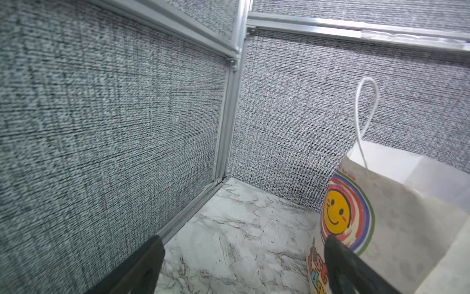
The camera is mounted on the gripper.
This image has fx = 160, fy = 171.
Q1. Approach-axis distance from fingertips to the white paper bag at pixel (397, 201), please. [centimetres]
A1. 5.4 centimetres

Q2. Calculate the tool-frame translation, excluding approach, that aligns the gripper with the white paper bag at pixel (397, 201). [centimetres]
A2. right: 14.7 centimetres, down: 2.0 centimetres

